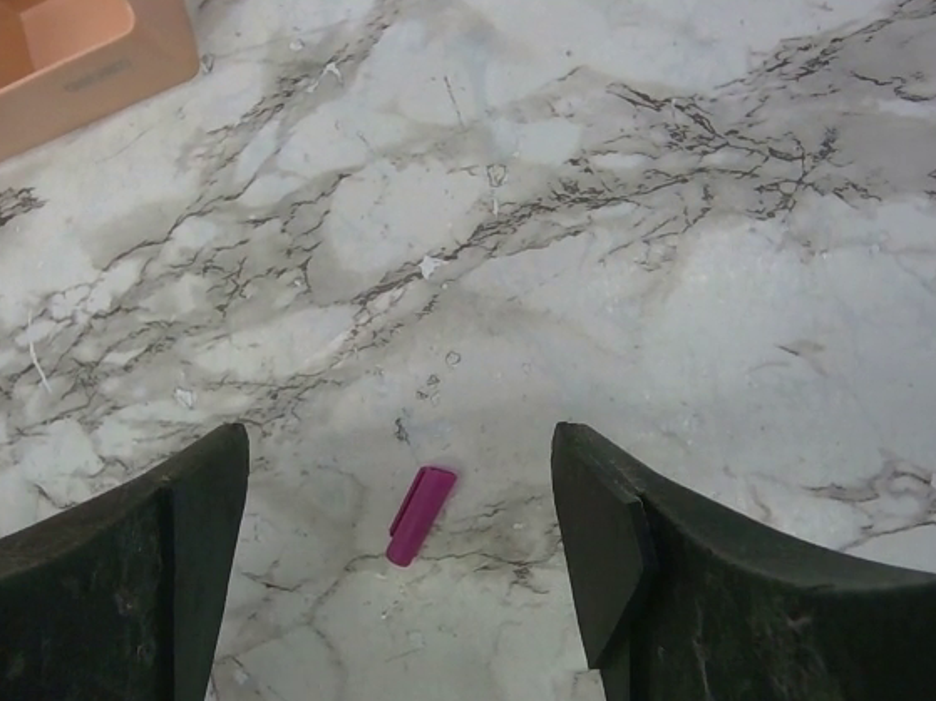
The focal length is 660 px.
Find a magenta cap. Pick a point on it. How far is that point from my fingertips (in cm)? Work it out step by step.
Where the fingertips would meet: pixel (399, 437), depth ≈ 14.9 cm
Magenta cap: pixel (432, 486), depth ≈ 25.0 cm
Ahead = object depth − fingertip depth = 25.0 − 14.9 = 10.1 cm
Right of the fingertips ≈ 0.8 cm
Down from the fingertips ≈ 3.1 cm
Straight-line distance = √(ahead² + right² + down²) = √(10.1² + 0.8² + 3.1²) = 10.6 cm
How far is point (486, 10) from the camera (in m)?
0.250
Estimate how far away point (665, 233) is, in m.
0.236
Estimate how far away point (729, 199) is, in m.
0.231
